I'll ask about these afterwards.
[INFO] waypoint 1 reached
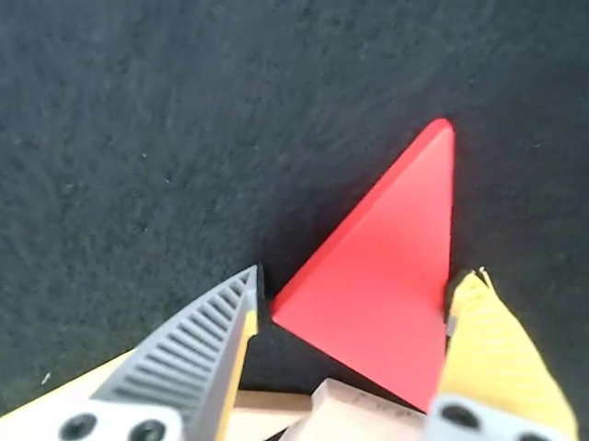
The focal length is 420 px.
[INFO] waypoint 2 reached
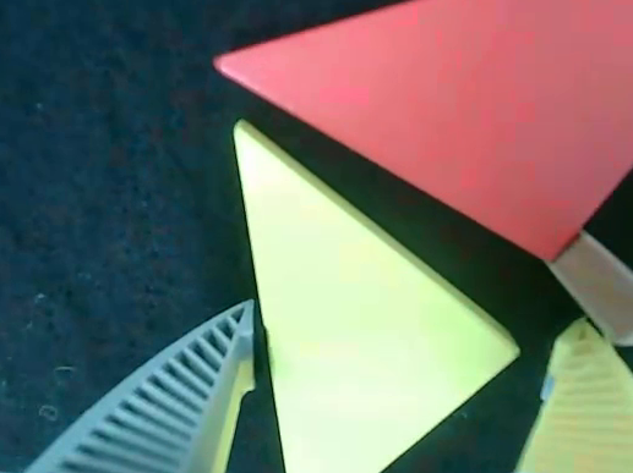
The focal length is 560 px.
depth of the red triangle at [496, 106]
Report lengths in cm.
Its depth is about 9.1cm.
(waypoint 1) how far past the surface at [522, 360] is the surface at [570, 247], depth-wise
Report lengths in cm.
3.3cm behind.
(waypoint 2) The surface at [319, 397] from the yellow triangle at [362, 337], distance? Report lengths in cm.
They're about 1.7cm apart.
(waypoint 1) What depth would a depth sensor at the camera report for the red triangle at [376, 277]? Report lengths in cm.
Approximately 11.5cm.
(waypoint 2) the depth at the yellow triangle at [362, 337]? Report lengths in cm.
I'd estimate 11.3cm.
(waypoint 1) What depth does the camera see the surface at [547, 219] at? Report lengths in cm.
About 11.7cm from the camera.
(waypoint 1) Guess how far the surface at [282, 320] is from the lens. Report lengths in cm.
It's about 12.1cm away.
